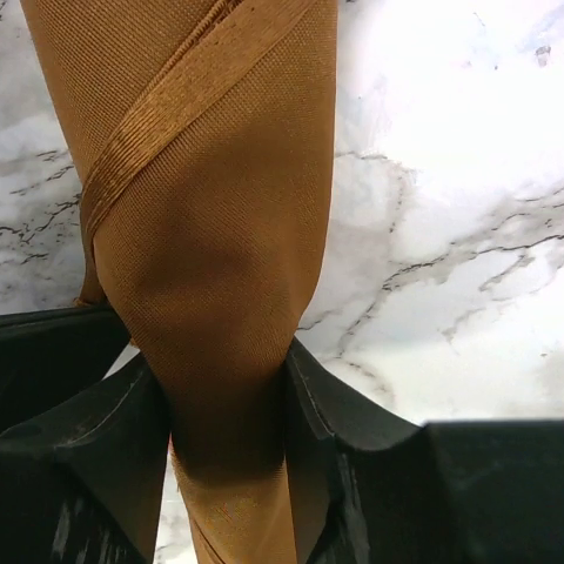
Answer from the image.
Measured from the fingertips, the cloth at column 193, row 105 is 3.2 inches away.
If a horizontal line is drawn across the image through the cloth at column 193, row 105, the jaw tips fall below it.
